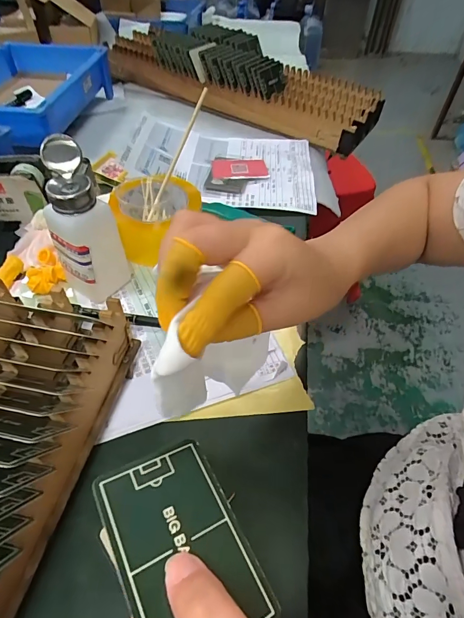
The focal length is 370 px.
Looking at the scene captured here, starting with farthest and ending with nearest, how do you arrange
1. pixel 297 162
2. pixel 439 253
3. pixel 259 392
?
pixel 297 162
pixel 439 253
pixel 259 392

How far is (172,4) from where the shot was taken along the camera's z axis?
0.972 meters

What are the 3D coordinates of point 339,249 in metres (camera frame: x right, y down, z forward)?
(0.082, -0.046, 0.281)

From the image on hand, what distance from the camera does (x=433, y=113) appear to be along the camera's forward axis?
2299 millimetres

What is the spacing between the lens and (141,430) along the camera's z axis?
1.020 feet

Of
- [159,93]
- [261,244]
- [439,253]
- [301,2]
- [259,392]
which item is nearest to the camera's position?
[261,244]

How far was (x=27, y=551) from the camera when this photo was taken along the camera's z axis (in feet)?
0.766

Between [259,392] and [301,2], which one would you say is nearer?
[259,392]

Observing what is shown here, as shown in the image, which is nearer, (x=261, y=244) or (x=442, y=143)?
(x=261, y=244)

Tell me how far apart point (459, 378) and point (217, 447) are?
1.174 m

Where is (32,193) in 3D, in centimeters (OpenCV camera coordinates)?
(-23.6, -13.6, 43.2)

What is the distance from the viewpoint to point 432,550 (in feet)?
1.003

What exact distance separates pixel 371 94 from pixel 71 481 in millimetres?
758

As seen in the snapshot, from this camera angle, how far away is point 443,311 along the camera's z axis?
4.469ft

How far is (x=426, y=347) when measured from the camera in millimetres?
1279

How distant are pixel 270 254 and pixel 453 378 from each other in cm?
124.9

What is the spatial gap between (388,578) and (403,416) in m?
0.906

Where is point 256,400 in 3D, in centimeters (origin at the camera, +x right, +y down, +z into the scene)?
(2.2, 8.3, 33.3)

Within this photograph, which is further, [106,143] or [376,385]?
[376,385]

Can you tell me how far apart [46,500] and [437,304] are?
1438 millimetres

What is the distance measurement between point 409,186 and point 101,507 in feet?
1.211

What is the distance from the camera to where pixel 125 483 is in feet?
0.565

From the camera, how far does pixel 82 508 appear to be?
0.886 ft
